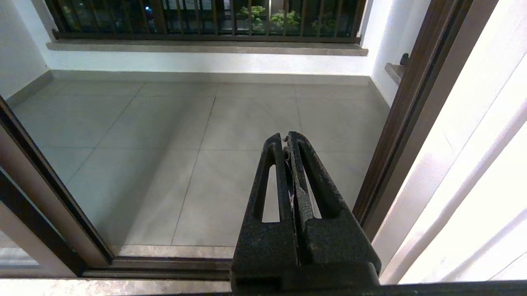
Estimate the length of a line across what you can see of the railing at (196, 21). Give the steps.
Real span ≈ 231.6 cm
Edge pixels: (55, 21), (360, 21)
Span in pixels = 360 - 55 = 305 px
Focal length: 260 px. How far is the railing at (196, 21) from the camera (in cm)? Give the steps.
Depth = focal length * real span / span in pixels = 260 * 231.6 / 305 = 197.4 cm
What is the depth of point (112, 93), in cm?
179.2
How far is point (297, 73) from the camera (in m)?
1.99
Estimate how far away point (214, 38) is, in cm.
202.8
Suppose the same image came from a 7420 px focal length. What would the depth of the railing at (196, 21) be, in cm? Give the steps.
Depth = focal length * real span / span in pixels = 7420 * 231.6 / 305 = 5634.3 cm
